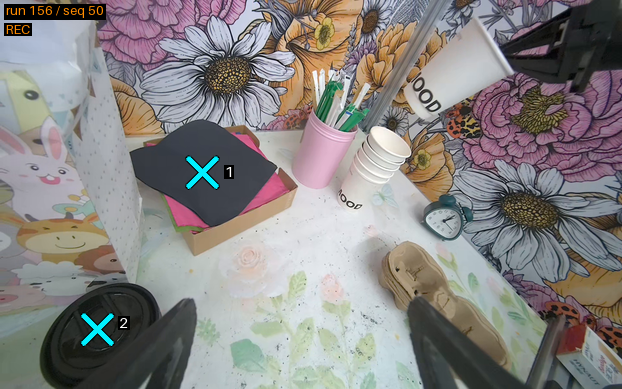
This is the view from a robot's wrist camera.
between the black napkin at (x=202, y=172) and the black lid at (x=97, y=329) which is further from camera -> The black napkin
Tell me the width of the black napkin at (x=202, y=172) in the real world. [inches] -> 7.2 inches
